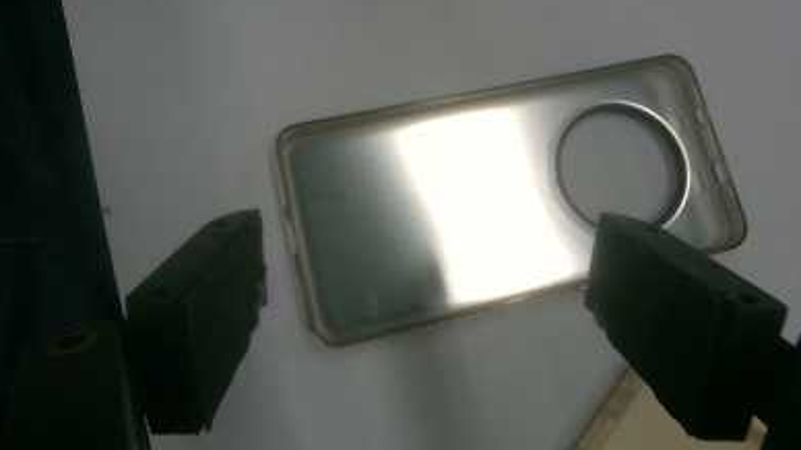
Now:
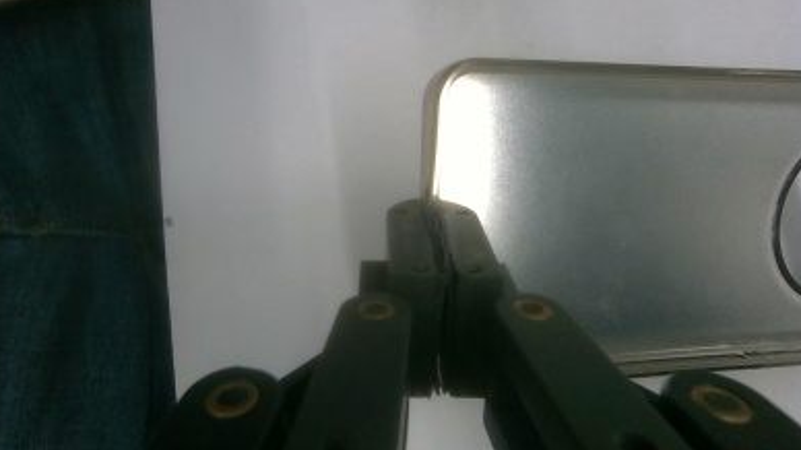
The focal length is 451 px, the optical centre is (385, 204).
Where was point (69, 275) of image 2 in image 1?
[13, 284]
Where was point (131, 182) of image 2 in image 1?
[68, 185]
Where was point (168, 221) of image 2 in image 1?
[106, 210]
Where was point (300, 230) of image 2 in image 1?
[241, 204]
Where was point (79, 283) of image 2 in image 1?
[25, 291]
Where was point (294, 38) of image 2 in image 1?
[213, 19]
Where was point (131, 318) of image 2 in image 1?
[85, 320]
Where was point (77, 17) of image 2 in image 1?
out of view
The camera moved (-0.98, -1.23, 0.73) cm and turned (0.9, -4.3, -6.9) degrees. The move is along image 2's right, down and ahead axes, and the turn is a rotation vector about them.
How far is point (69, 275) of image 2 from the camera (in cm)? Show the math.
In image 1: (13, 284)
Lens distortion: small
Without the rotation = (13, 284) rotated by (-0.9, 4.3, 6.9) degrees = (59, 246)
Disparity in y = 246 − 275 = -29 px
Pixels from centre = 246 − 204 = 42 px
Depth = (focal length × move down − pixels from centre × move ahead) / disparity = (451 × (-1.23) − 42 × 0.73) / (-29) = (-554.73 − 30.66) / (-29) = -585.39 / (-29) = 20.2 cm
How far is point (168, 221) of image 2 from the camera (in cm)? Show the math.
In image 1: (106, 210)
Lens distortion: small
Without the rotation = (106, 210) rotated by (-0.9, 4.3, 6.9) degrees = (152, 186)
Disparity in y = 186 − 221 = -35 px
Pixels from centre = 186 − 204 = -18 px
Depth = (focal length × move down − pixels from centre × move ahead) / disparity = (451 × (-1.23) − (-18) × 0.73) / (-35) = (-554.73 − (-13.14)) / (-35) = -541.59 / (-35) = 15.5 cm
